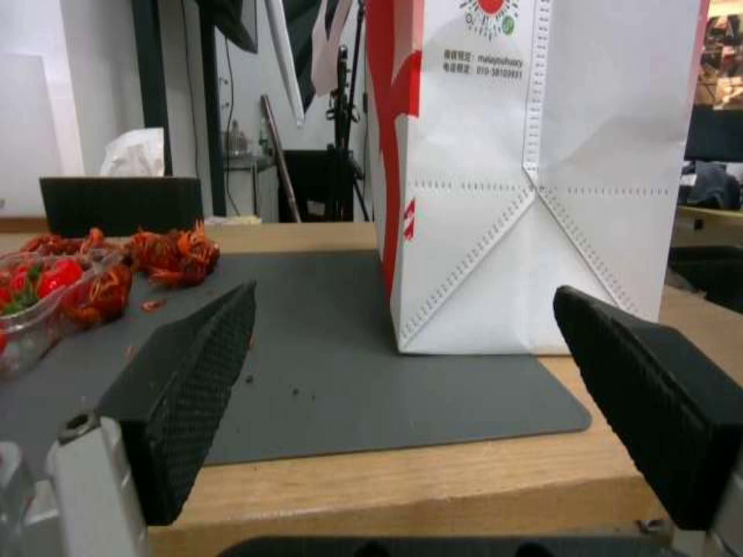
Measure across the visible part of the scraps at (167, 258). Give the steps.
Real span ≈ 10.3 cm
Edge pixels: (132, 263), (219, 252)
Apparent span = sqrt((219 - 132)^2 + (263 - 252)^2) = 88 px
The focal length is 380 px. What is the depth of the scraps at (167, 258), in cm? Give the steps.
Distance from the camera = focal length * real span / apparent span = 380 * 10.3 / 88 = 44.5 cm
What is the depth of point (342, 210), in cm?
223.9
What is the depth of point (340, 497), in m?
0.168
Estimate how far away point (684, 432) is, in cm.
7.5
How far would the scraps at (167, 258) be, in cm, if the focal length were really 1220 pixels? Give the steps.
Distance from the camera = focal length * real span / apparent span = 1220 * 10.3 / 88 = 142.8 cm
